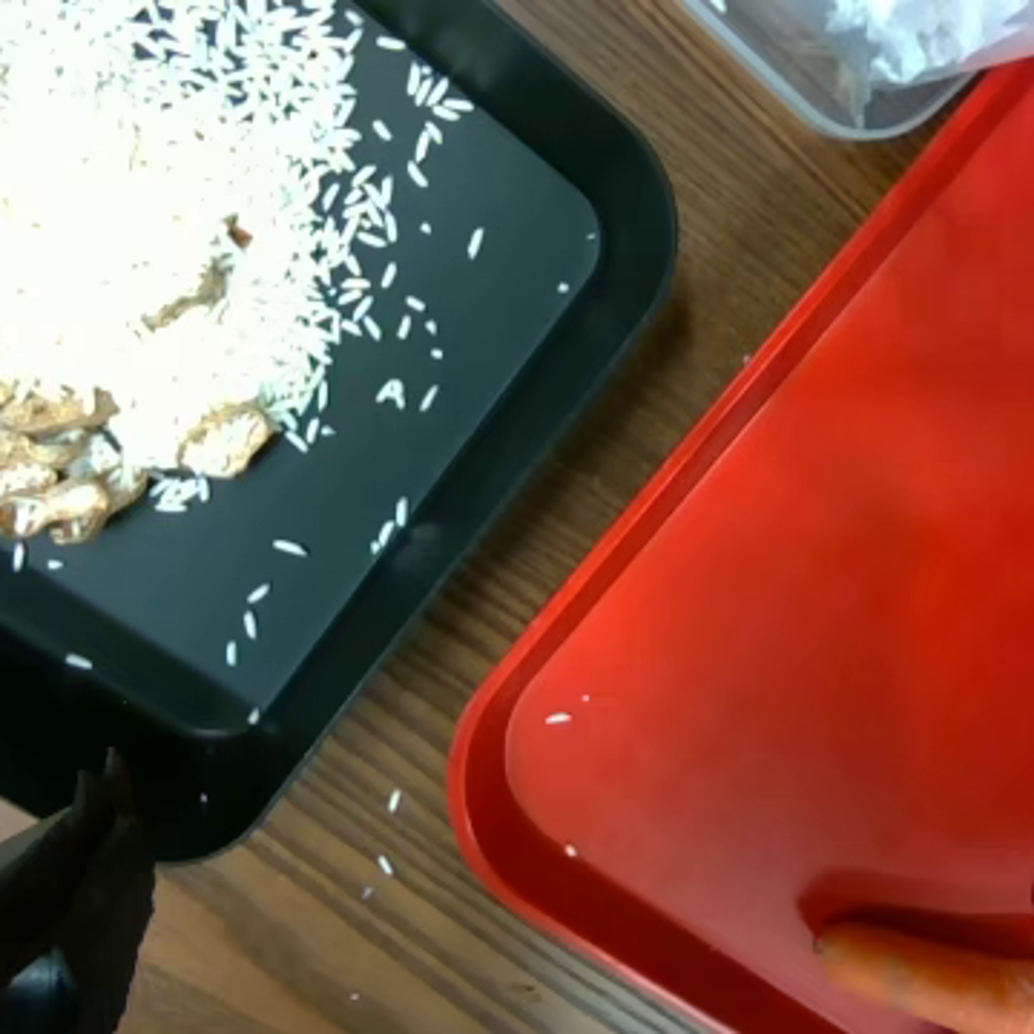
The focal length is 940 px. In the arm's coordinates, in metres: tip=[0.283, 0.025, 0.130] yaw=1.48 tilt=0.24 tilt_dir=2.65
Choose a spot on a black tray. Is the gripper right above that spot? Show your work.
Black tray: at (538, 320)
Where the gripper would land: (535, 524)
Error right in the picture ≈ 0.000 m
Error up in the picture ≈ 0.050 m
Picture right, in the arm's axes = (cos(yaw), sin(yaw)) = (cos(1.48), sin(1.48)) = (0.091, 0.996)
Picture up, in the arm's axes = (-sin(yaw), cos(yaw)) = (-0.996, 0.091)
Move = error right × picture right + error up × picture up = 0.000 × (0.091, 0.996) + 0.050 × (-0.996, 0.091) = (-0.050, 0.005) m
New position = tip + move = (0.283, 0.025) + (-0.050, 0.005) = (0.233, 0.030) m
Distance to move = √((-0.050)² + 0.005²) = 0.050 m
Lined up (within 0.02 m)? 0.050 ≥ 0.02, so no
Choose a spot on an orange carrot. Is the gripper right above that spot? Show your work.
Orange carrot: at (937, 986)
Where the gripper would land: (535, 524)
Error right in the picture ≈ 0.112 m
Error up in the picture ≈ -0.132 m
Picture right, in the arm's axes = (cos(yaw), sin(yaw)) = (cos(1.48), sin(1.48)) = (0.091, 0.996)
Picture up, in the arm's axes = (-sin(yaw), cos(yaw)) = (-0.996, 0.091)
Move = error right × picture right + error up × picture up = 0.112 × (0.091, 0.996) + (-0.132) × (-0.996, 0.091) = (0.142, 0.100) m
New position = tip + move = (0.283, 0.025) + (0.142, 0.100) = (0.425, 0.125) m
Distance to move = √(0.142² + 0.100²) = 0.174 m
Lined up (within 0.02 m)? 0.174 ≥ 0.02, so no
